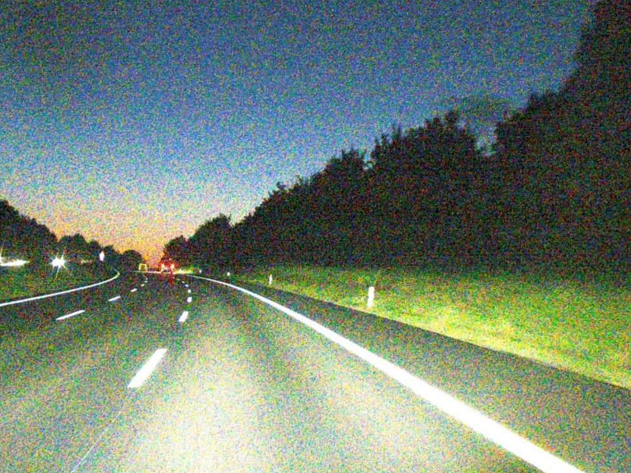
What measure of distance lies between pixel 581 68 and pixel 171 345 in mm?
16094

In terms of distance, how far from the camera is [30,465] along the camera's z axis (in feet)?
26.6

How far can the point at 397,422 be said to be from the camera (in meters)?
10.8

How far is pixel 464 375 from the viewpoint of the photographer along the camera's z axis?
15.6 meters

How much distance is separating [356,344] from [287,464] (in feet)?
45.8

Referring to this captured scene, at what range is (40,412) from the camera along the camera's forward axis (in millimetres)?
11130

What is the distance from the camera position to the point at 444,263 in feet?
141

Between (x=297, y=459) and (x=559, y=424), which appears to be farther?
(x=559, y=424)

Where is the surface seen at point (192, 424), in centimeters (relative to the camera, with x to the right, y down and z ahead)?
(-125, 182, 1044)

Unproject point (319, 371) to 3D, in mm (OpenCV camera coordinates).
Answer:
(62, 2000, 16067)

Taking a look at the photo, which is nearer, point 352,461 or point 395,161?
point 352,461

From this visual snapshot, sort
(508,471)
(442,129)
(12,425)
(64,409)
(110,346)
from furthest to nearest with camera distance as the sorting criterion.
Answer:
(442,129) > (110,346) > (64,409) > (12,425) > (508,471)

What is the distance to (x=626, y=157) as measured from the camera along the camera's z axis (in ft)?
86.8

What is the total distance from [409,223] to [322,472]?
46348mm

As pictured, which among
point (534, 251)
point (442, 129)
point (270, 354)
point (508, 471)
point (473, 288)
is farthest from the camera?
point (442, 129)

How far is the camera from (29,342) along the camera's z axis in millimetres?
21787

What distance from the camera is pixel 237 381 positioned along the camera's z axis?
1439 centimetres

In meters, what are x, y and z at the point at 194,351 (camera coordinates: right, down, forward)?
(-2.27, 2.07, 19.37)

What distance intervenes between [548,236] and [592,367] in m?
13.6

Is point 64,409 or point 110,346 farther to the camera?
point 110,346

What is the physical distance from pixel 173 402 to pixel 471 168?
40.7 meters

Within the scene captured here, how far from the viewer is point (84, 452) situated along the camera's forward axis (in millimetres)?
8681

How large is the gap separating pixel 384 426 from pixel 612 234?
1722cm
